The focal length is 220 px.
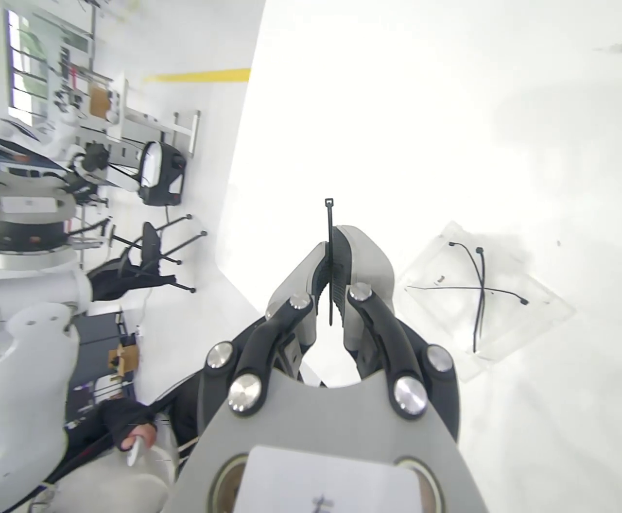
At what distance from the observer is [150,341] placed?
3.23 m

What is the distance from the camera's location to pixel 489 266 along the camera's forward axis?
18.8cm

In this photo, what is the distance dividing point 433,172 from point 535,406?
0.694 ft

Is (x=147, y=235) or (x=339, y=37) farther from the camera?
(x=147, y=235)

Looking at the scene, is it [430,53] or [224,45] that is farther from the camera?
[224,45]

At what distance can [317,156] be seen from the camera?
0.32 m

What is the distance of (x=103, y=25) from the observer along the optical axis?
3892 millimetres

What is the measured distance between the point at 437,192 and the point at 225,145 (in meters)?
2.16

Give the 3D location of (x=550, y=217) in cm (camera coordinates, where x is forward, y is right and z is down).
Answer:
(16.6, 16.8, -1.7)

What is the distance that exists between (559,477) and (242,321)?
1.89m

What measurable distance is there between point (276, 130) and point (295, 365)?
394 millimetres

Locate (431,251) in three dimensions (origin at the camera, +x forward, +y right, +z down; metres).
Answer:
(0.217, 0.103, 0.012)

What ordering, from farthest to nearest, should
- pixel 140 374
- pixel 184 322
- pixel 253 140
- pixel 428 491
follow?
pixel 140 374 → pixel 184 322 → pixel 253 140 → pixel 428 491

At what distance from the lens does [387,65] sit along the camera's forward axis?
0.832 feet

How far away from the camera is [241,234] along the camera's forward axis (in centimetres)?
44.7

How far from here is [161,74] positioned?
117.48 inches

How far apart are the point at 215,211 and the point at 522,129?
226.1cm

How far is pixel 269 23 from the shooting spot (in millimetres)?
405

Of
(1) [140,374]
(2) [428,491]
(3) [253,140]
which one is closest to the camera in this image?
(2) [428,491]

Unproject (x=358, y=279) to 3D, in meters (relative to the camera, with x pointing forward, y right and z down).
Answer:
(0.099, 0.013, 0.018)

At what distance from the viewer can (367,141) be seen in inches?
10.54

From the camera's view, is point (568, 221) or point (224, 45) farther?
point (224, 45)

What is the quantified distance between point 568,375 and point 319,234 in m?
0.27
